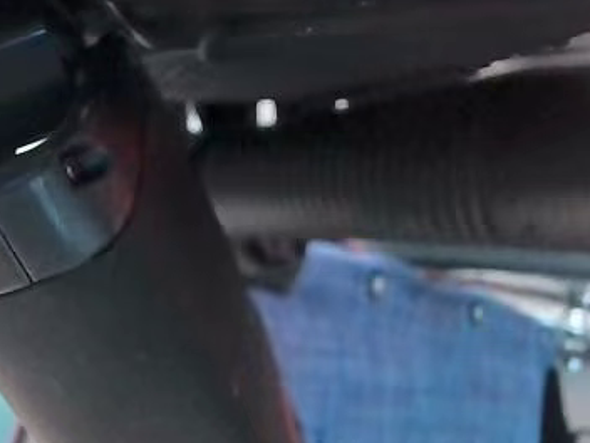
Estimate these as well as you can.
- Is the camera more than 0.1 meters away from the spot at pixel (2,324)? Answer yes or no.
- No.
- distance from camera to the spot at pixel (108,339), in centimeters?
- It's 7.3 centimeters away.
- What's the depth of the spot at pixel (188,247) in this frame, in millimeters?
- Looks like 76 millimeters.
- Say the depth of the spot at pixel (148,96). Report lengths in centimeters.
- The depth is 7.1 centimeters.
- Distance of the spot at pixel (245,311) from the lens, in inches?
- I'd say 3.4 inches.
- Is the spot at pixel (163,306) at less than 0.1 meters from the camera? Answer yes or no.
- Yes.
